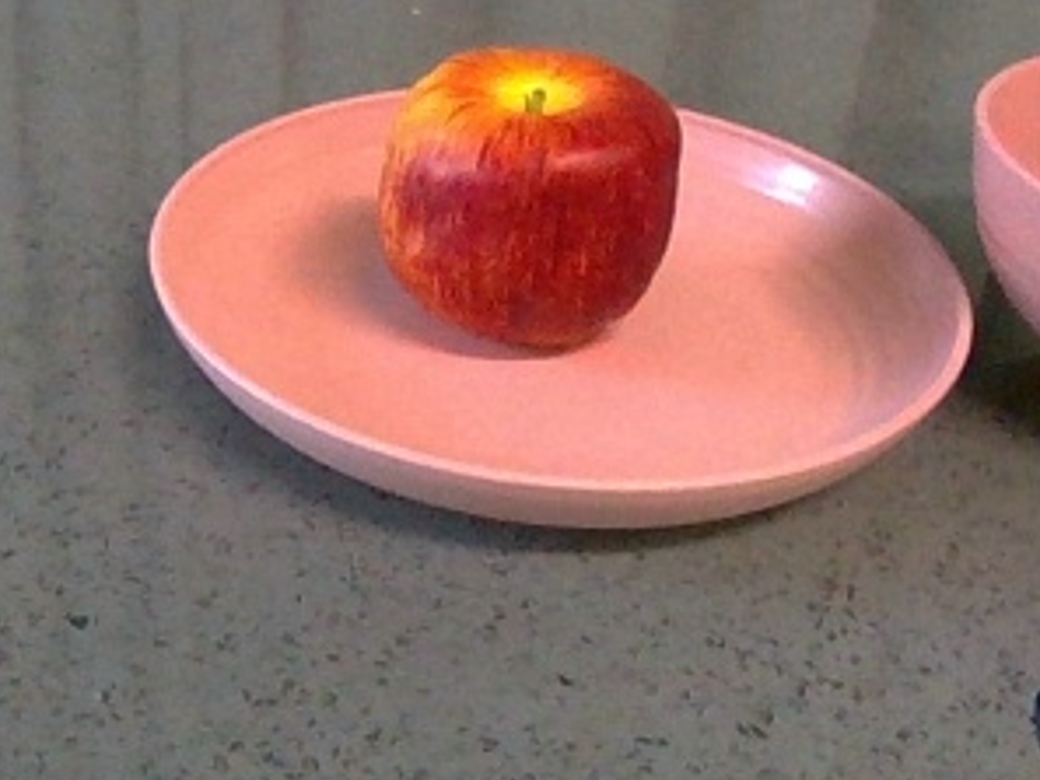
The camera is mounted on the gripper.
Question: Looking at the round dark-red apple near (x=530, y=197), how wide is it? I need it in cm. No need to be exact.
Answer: Around 7 centimetres across.

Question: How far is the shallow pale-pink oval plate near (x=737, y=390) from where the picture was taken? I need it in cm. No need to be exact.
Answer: The shallow pale-pink oval plate near (x=737, y=390) sits about 33 centimetres away.

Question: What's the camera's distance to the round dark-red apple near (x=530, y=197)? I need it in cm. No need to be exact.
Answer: 31 centimetres from the camera.

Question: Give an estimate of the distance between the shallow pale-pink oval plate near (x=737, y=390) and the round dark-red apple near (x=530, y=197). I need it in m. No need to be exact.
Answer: Looks like 0.07 metres.

